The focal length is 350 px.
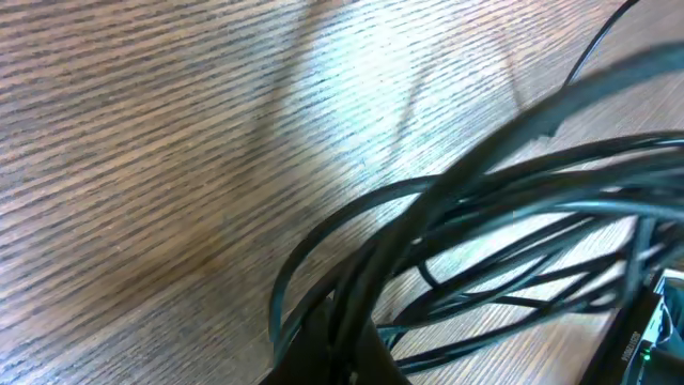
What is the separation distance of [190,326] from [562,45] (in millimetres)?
256

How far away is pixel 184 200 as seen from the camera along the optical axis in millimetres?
97

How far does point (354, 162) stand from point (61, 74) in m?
0.088

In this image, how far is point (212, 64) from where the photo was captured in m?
0.095

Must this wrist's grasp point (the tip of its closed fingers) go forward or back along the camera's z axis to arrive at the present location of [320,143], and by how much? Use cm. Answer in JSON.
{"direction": "forward", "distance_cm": 2.6}

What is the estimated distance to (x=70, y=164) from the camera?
8.0cm

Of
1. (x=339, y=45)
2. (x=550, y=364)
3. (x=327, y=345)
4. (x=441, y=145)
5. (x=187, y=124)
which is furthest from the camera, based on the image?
(x=550, y=364)

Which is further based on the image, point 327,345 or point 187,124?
point 187,124

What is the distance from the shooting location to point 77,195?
0.082 meters

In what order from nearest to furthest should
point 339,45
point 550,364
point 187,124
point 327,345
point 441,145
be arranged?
point 327,345, point 187,124, point 339,45, point 441,145, point 550,364

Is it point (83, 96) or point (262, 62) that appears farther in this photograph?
point (262, 62)

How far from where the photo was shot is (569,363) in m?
0.331

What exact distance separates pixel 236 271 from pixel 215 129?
0.145 ft

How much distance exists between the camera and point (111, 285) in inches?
3.52

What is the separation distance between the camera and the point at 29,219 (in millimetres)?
78

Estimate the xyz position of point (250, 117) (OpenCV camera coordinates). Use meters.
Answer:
(-0.028, -0.023, 0.105)

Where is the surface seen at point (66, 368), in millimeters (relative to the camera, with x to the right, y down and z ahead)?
(-70, 44, 86)

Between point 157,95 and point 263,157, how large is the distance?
34 mm

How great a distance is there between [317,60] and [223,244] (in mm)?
67

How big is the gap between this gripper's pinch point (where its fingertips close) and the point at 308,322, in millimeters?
21

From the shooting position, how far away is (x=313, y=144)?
0.392ft

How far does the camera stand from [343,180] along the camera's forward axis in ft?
0.426

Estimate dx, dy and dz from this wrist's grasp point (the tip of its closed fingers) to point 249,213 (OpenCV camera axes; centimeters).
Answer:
(-2.8, -2.8, 1.4)

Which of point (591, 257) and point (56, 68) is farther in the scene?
point (591, 257)

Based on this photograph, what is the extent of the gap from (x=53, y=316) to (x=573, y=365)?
0.420m

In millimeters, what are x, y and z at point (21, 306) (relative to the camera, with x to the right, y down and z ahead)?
(-74, 26, 79)

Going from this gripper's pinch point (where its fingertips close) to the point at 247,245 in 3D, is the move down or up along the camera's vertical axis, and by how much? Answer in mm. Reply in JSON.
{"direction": "up", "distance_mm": 17}
